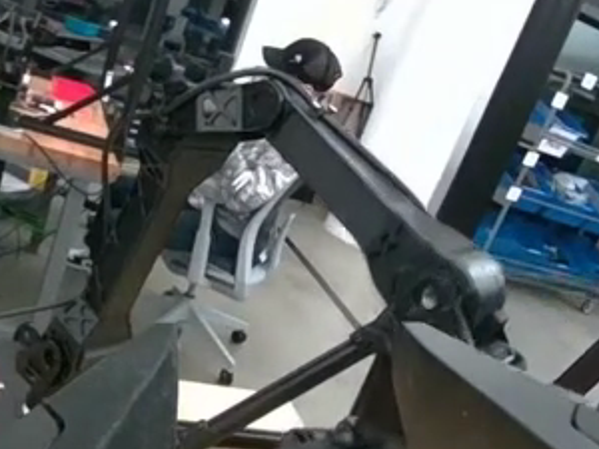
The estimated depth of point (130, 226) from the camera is 57.0 centimeters.
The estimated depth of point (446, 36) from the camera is 452.1 centimeters.
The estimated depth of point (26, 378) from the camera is 62.9 centimeters.
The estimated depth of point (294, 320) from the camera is 347.6 centimeters.
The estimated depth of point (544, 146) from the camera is 538.3 centimeters.
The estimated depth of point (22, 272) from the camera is 252.5 centimeters.
